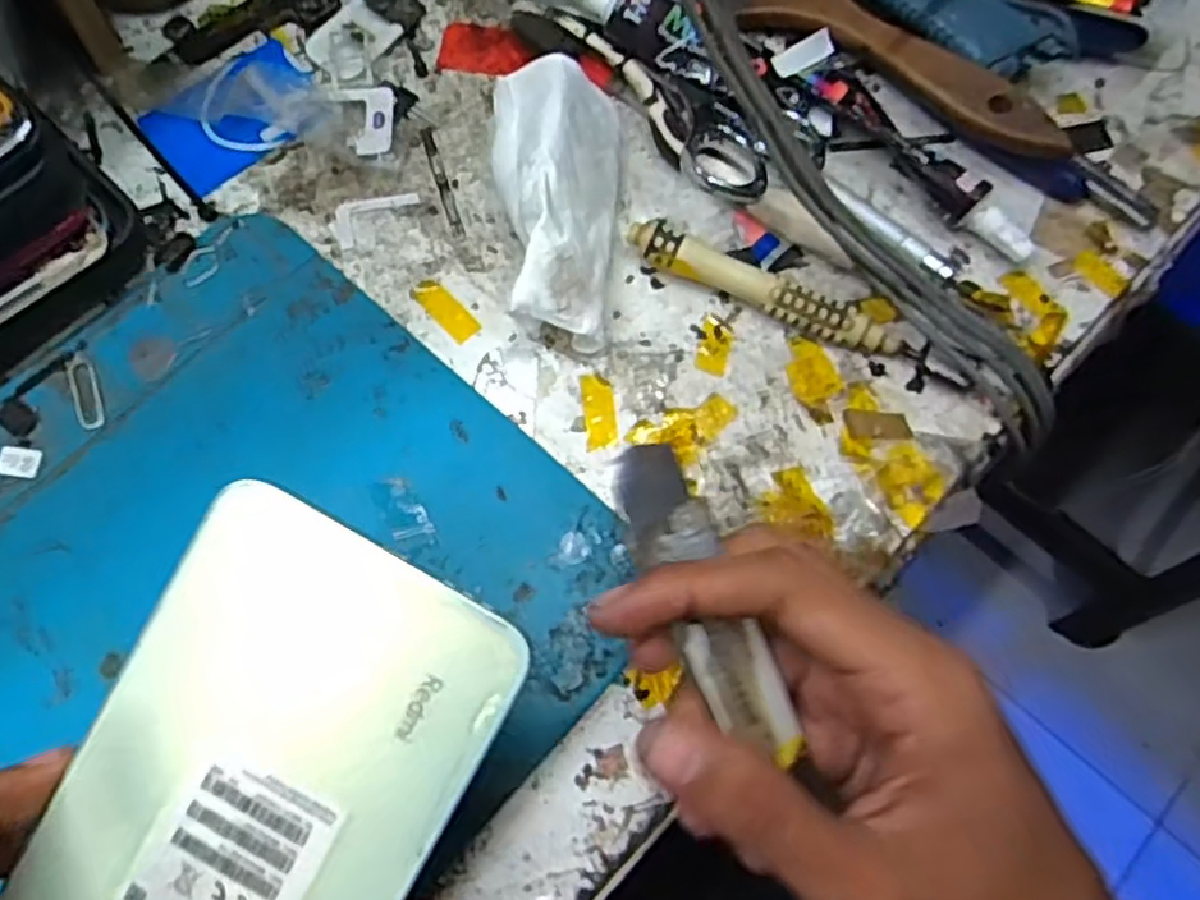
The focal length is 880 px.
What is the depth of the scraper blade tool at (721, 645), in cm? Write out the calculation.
Opposite edges: (638, 446), (779, 767)
Real size across the view ≈ 8.5 cm
Apparent size = √((779 - 638)² + (767 - 446)²) = 351 px
Depth = focal length · real size / apparent size = 880 · 8.5 / 351 = 21.3 cm
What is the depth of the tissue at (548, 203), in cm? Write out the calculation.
Opposite edges: (571, 58), (571, 345)
Real size across the view ≈ 9.5 cm
Apparent size = 345 - 58 = 287 px
Depth = focal length · real size / apparent size = 880 · 9.5 / 287 = 29.1 cm
